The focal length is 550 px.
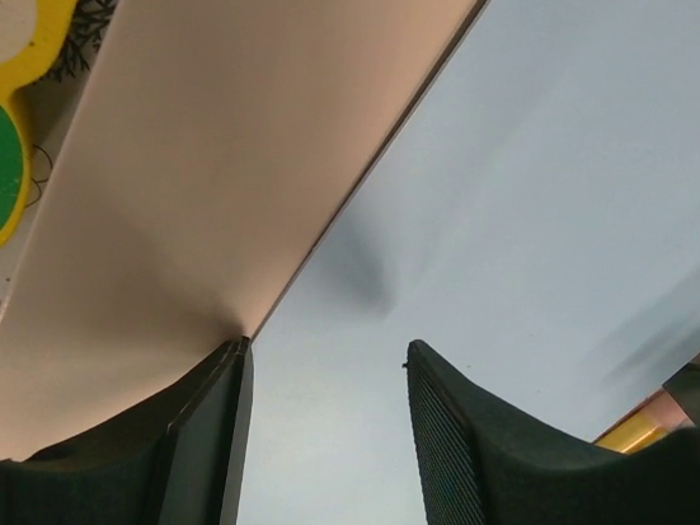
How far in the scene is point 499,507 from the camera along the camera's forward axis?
0.06 m

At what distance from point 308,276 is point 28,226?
0.202ft

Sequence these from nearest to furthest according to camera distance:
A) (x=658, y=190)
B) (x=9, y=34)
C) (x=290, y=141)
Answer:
1. (x=9, y=34)
2. (x=290, y=141)
3. (x=658, y=190)

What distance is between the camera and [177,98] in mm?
94

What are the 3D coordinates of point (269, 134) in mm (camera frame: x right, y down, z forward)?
(-16, -25, 107)

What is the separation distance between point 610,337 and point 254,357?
6.10 inches

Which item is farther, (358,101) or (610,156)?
(610,156)

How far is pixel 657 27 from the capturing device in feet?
0.41

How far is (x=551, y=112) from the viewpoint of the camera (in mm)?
132

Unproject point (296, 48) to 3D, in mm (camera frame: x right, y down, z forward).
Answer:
(-10, -38, 97)

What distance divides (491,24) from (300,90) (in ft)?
0.13

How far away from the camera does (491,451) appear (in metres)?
0.07

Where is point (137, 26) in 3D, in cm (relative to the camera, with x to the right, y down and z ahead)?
(-3.3, -3.7, 8.5)

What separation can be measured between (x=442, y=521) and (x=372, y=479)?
0.14 metres

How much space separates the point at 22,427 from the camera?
0.13m

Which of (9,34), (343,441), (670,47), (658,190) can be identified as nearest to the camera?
(9,34)

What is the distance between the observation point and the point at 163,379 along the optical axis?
13.9cm

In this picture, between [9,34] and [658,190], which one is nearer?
[9,34]

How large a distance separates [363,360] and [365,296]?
2.8 cm

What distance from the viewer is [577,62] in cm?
12.4

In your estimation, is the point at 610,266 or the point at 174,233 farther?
the point at 610,266

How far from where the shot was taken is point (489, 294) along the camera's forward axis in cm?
17.0

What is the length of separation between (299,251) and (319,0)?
5.6 centimetres
